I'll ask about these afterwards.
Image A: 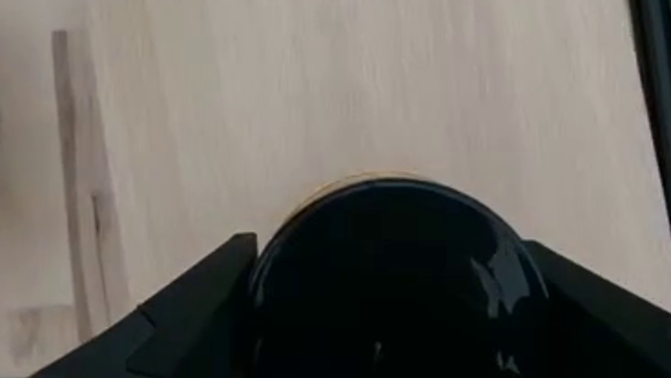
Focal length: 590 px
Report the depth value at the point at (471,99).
about 21.5 cm
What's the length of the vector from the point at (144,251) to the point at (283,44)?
about 8.9 cm
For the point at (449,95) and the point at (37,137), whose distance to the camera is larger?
the point at (37,137)
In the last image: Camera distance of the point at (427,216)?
about 8.3 cm
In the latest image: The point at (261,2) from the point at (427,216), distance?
about 15.4 cm
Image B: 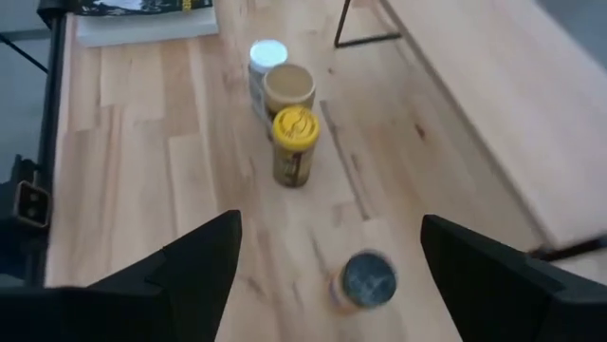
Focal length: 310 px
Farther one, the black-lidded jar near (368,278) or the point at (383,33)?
the point at (383,33)
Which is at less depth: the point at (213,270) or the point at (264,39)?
the point at (213,270)
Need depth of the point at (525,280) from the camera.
about 6.3 cm
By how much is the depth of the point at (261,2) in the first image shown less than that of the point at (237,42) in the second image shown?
30.2 cm
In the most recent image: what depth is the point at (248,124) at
about 44.3 cm
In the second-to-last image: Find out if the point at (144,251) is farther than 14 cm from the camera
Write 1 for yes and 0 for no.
1
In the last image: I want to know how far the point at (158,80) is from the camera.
about 46.5 cm
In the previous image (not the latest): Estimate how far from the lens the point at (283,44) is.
about 21.3 cm
